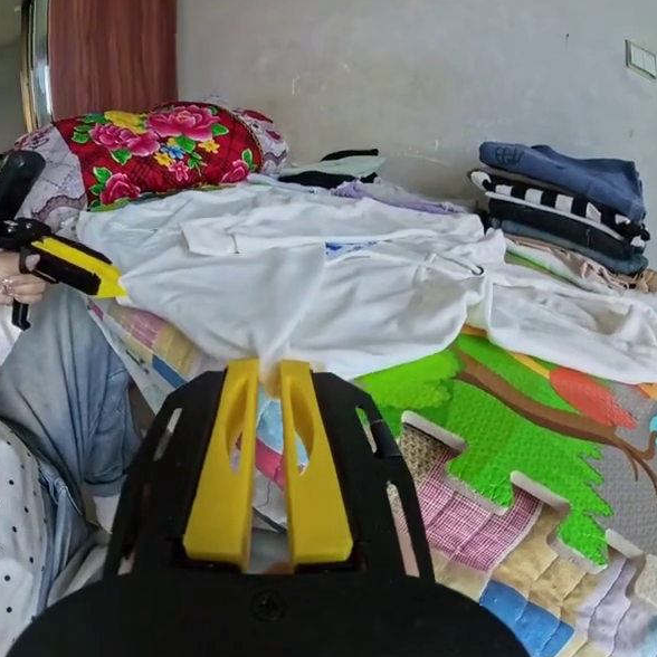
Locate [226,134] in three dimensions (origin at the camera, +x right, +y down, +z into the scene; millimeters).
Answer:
(-356, -754, 1044)

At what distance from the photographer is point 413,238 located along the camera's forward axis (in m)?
0.544

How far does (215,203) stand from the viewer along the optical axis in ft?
2.397

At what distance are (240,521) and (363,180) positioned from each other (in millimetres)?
1138

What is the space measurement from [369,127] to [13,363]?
1.319 metres

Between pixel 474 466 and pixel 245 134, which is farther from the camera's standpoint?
pixel 245 134

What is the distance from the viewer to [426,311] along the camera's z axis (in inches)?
11.46

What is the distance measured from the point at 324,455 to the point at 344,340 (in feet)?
0.613

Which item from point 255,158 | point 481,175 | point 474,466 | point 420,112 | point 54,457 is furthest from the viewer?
point 255,158

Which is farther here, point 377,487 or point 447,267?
point 447,267

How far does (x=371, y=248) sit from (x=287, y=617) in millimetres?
483

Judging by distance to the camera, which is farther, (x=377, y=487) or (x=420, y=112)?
(x=420, y=112)

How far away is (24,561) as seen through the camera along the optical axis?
0.154 meters

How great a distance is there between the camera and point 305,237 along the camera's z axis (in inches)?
17.50

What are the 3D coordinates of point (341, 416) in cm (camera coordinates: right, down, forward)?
(0.4, 2.5, 9.0)

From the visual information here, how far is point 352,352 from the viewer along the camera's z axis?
0.237 m

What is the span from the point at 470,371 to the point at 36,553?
48.5 centimetres

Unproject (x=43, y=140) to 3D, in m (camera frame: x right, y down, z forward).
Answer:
(-0.915, -0.693, 0.669)

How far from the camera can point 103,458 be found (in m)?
0.541

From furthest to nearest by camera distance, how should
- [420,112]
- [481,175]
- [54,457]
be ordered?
[420,112], [481,175], [54,457]

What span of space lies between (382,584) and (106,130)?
1298 mm

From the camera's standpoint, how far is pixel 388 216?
28.30 inches

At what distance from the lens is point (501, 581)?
0.508 feet
